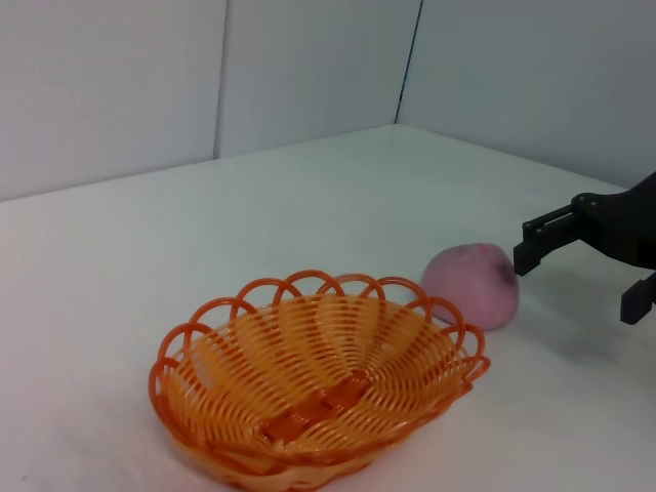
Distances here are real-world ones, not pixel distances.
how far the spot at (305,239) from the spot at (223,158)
0.193 m

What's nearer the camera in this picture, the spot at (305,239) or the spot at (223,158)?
the spot at (305,239)

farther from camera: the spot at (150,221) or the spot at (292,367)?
the spot at (150,221)

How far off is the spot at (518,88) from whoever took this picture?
0.815 m

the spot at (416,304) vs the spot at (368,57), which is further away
the spot at (368,57)

